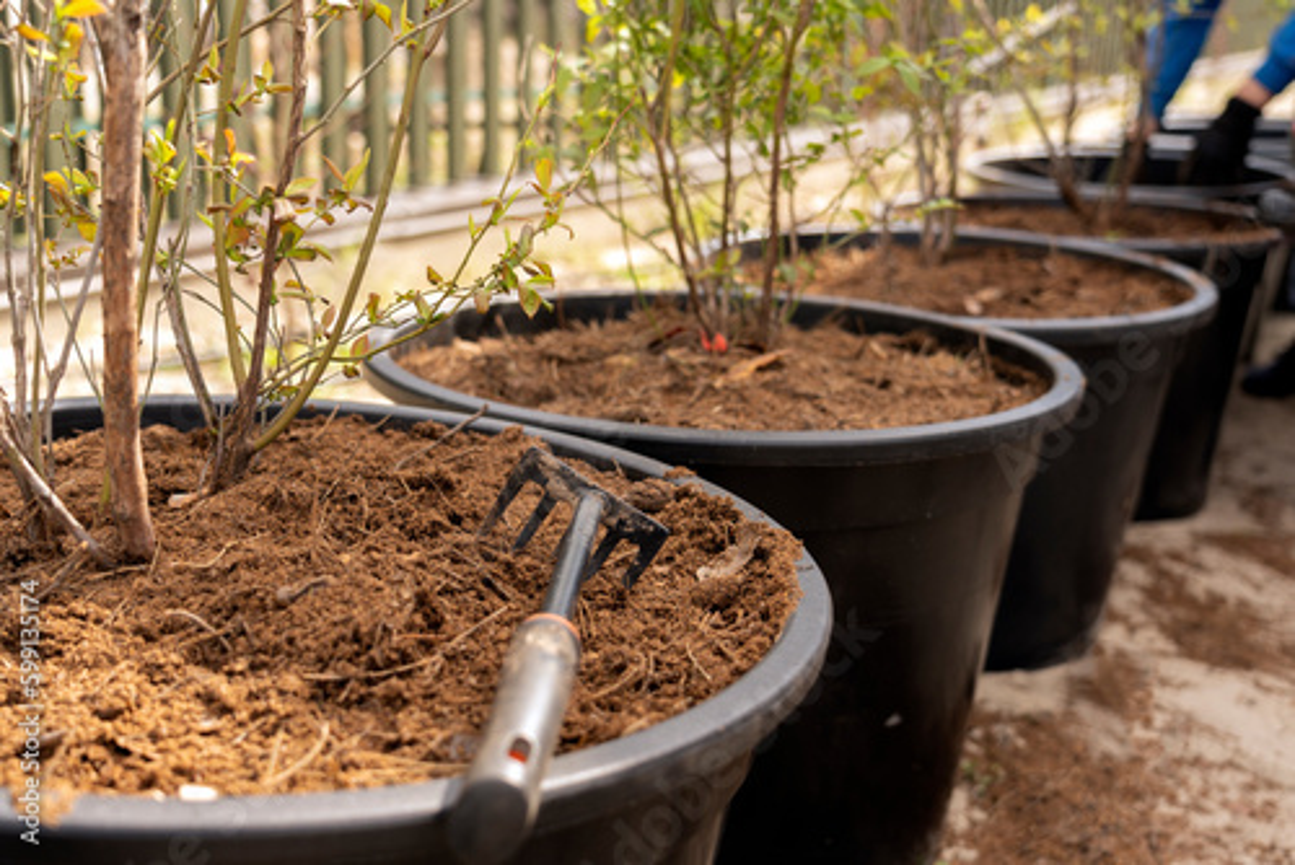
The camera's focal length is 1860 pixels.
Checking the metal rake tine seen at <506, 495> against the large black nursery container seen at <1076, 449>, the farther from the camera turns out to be the large black nursery container.
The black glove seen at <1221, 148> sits two hundred fifty-five centimetres from the camera.
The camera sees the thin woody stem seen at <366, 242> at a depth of one hundred nine centimetres.
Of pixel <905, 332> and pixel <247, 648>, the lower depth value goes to pixel <247, 648>.
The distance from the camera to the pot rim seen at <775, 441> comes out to one hundred seventeen centimetres.
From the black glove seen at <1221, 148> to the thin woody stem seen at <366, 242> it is one hundred seventy-six centimetres.
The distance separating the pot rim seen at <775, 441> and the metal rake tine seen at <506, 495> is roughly twenty centimetres.
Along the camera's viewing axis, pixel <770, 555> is one hundred three centimetres out.
